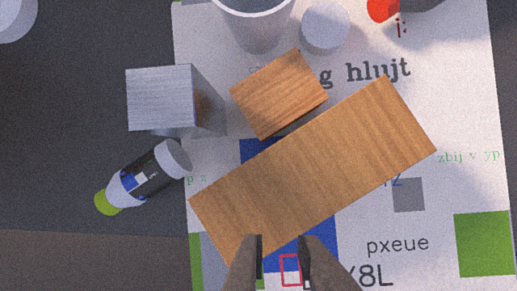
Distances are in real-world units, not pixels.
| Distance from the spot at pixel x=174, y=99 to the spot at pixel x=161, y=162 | 0.095 m |
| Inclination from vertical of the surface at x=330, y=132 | 90° |
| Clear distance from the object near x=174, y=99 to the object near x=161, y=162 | 0.011 m |
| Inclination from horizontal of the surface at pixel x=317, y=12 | 0° |
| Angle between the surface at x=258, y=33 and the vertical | 8° |
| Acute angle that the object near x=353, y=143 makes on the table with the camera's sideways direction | 32° |
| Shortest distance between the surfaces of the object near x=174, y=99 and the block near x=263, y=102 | 0.012 m |
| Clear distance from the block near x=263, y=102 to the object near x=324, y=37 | 0.025 m |
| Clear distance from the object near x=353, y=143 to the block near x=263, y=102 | 0.009 m |
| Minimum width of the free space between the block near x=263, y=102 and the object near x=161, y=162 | 0.081 m |
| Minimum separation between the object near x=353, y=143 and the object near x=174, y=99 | 0.038 m |
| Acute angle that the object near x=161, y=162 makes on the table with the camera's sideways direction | 33° |
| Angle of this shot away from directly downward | 3° |
